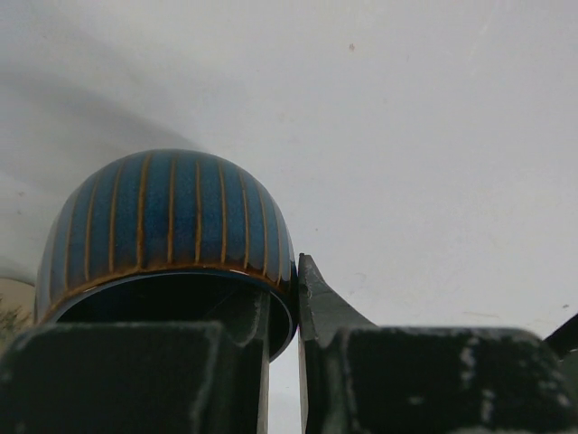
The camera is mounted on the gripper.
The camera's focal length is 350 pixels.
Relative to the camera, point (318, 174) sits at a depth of 19 cm.
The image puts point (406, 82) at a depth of 17 cm.
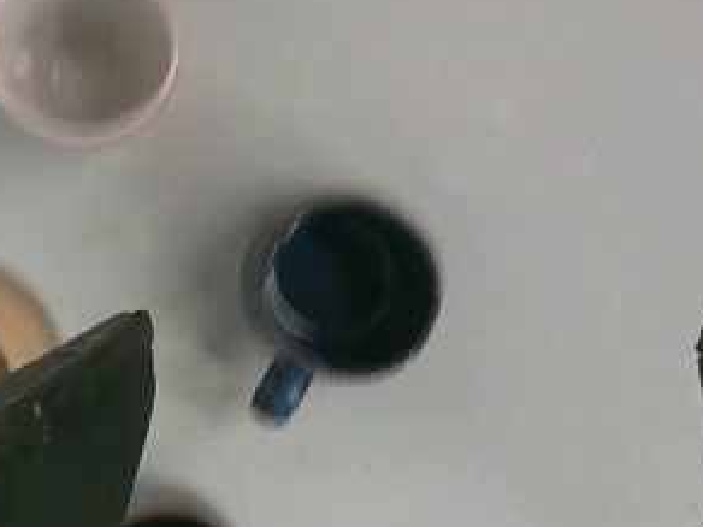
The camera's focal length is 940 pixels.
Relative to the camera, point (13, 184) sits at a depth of 42 cm.
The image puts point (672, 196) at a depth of 48 cm.
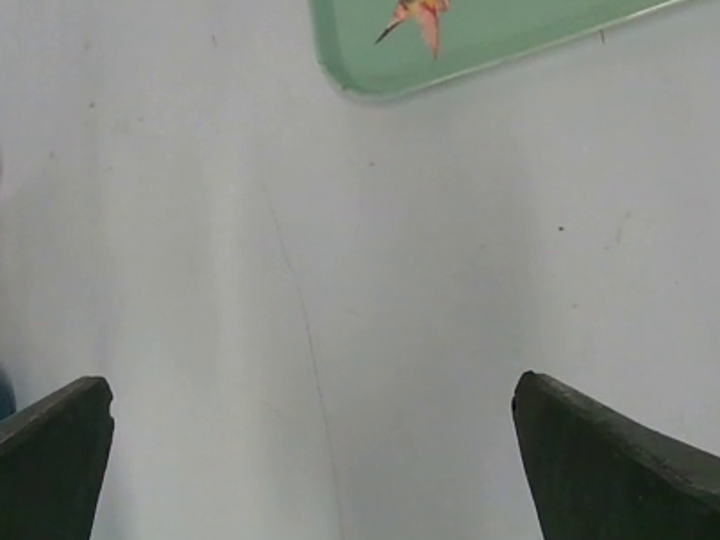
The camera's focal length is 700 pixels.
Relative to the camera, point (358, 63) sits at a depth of 42 cm.
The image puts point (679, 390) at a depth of 33 cm.
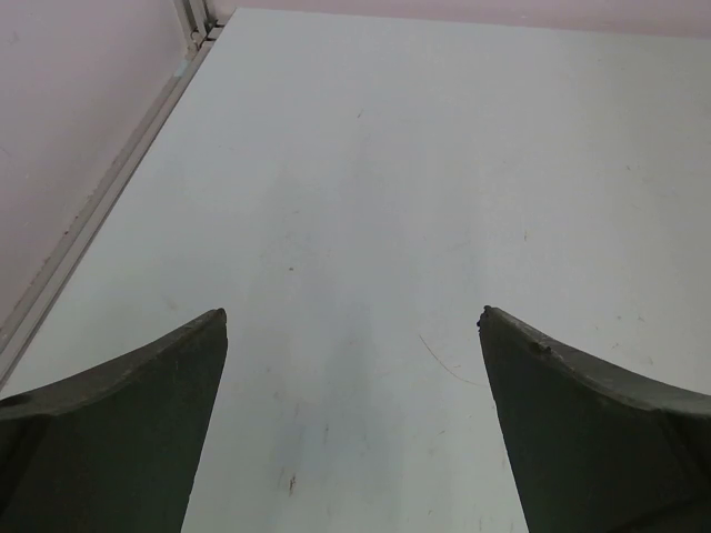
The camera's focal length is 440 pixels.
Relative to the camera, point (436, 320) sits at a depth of 26 cm.
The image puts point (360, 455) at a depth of 22 cm.
